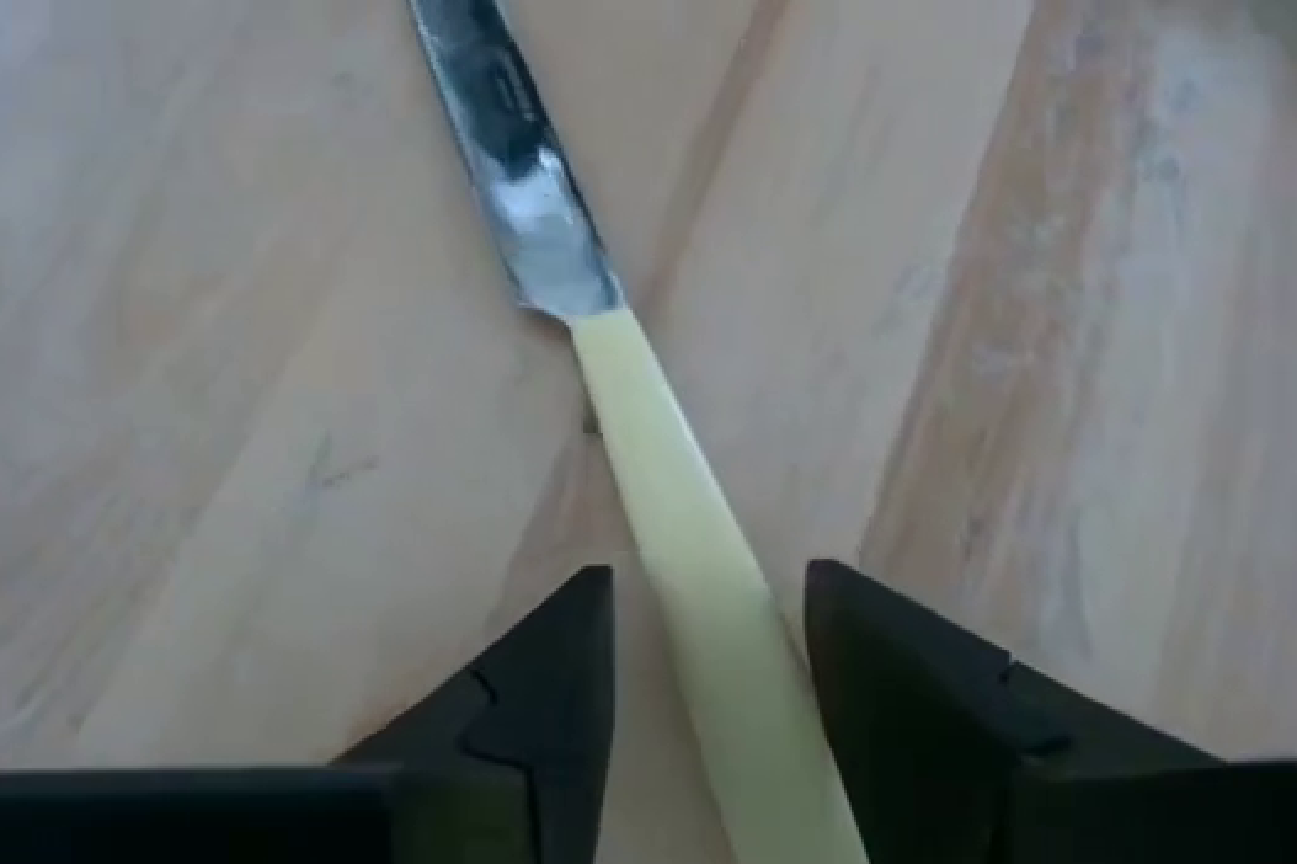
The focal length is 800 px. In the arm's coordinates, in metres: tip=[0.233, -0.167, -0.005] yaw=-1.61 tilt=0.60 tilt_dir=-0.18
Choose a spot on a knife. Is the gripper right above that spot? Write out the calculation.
Knife: at (660, 493)
Where the gripper would land: (696, 592)
Offset right in the picture ≈ -0.005 m
Offset up in the picture ≈ 0.015 m
Picture right, in the arm's axes = (cos(yaw), sin(yaw)) = (cos(-1.61), sin(-1.61)) = (-0.039, -0.999)
Picture up, in the arm's axes = (-sin(yaw), cos(yaw)) = (0.999, -0.039)
Move = offset right × picture right + offset up × picture up = -0.005 × (-0.039, -0.999) + 0.015 × (0.999, -0.039) = (0.015, 0.004) m
Target = tip + move = (0.233, -0.167) + (0.015, 0.004) = (0.248, -0.163) m
Distance to move = √(0.015² + 0.004²) = 0.016 m
Lined up (within 0.02 m)? 0.016 < 0.02, so yes
